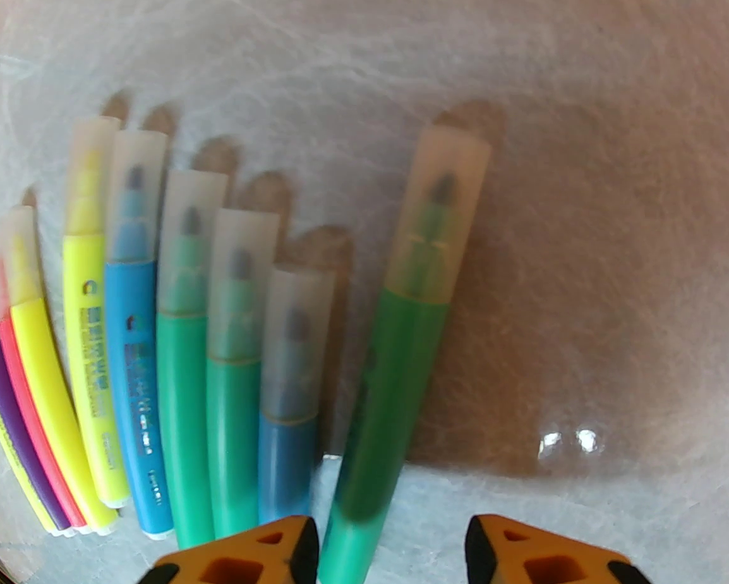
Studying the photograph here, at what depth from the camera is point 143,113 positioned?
0.340 ft

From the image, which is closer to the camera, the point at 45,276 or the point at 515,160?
the point at 515,160

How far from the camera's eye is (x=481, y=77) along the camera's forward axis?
0.09 metres

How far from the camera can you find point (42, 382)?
0.12 meters

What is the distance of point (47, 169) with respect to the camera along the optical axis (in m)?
0.12

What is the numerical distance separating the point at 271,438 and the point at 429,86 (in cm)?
9.2

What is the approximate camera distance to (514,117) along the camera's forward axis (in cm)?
8.7

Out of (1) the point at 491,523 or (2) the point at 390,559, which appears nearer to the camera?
(1) the point at 491,523

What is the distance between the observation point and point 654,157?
81mm

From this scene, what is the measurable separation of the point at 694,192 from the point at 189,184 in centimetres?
13.1

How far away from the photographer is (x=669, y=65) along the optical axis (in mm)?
75

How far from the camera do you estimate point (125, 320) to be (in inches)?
3.99

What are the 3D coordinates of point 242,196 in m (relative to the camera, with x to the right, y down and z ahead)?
(-0.031, -0.024, 0.102)

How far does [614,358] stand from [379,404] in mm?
59

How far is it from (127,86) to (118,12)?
0.117 ft

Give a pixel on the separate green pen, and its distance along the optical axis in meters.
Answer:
(408, 355), 0.090 meters

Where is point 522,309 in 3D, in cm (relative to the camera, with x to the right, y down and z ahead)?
(3.7, 0.4, 9.4)
